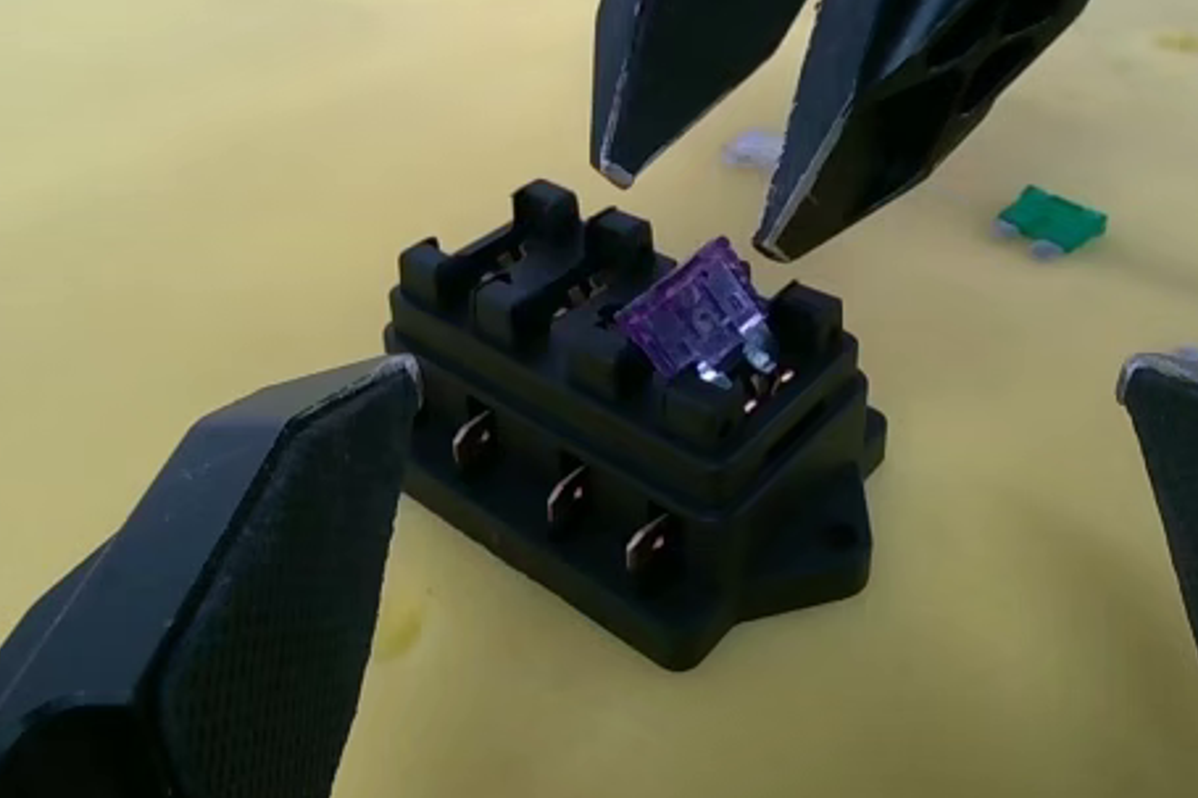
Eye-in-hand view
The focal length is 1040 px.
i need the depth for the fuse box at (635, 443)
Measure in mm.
About 129 millimeters
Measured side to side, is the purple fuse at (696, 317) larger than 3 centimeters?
No
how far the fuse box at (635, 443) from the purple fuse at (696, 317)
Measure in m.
About 0.02 meters
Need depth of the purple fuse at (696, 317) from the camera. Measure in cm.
About 13 centimeters
